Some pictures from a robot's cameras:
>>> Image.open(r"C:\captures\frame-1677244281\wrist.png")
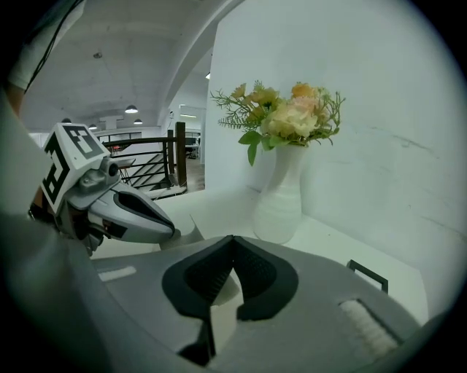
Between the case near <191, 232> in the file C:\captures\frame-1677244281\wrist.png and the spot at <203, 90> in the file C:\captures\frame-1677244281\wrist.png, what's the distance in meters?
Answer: 4.7 m
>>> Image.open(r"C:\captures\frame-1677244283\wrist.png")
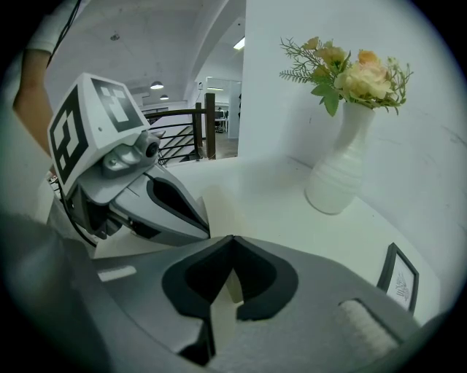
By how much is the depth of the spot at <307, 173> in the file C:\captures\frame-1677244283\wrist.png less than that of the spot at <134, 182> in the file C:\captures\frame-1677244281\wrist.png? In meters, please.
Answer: 1.5 m
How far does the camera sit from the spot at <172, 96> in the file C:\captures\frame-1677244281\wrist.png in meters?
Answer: 2.1 m
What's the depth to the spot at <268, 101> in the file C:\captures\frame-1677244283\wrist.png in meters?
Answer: 0.5 m
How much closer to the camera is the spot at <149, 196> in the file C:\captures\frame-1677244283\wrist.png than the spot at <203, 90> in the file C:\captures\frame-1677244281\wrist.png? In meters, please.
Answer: 3.1 m
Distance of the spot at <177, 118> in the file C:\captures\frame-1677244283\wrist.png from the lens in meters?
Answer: 1.6 m
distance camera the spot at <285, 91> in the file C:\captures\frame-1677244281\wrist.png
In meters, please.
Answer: 0.3 m
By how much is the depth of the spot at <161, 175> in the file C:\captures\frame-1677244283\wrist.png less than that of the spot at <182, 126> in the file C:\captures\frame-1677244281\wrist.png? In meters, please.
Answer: 1.4 m
